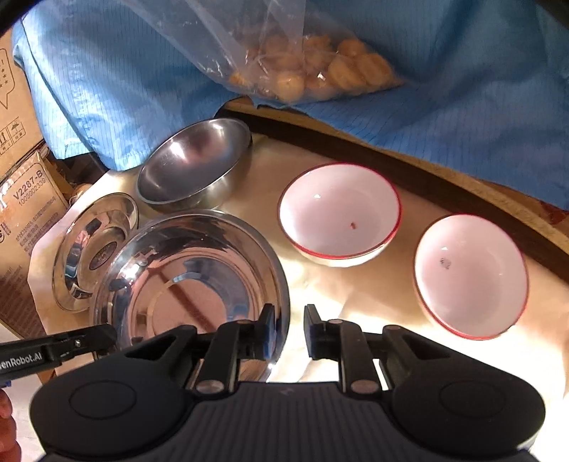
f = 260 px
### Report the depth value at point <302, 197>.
21.0 cm.

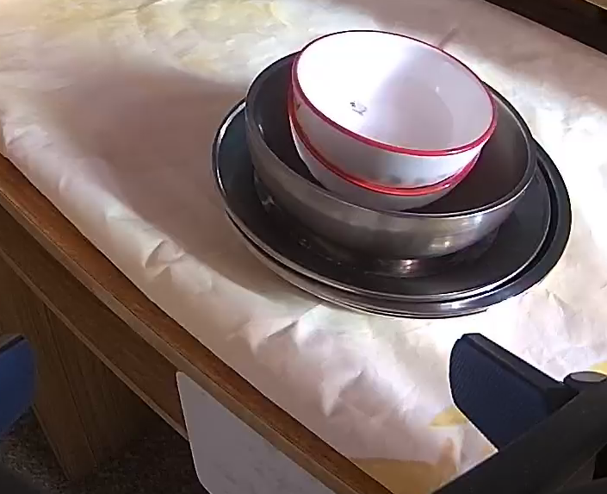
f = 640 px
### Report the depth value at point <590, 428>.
8.1 cm.

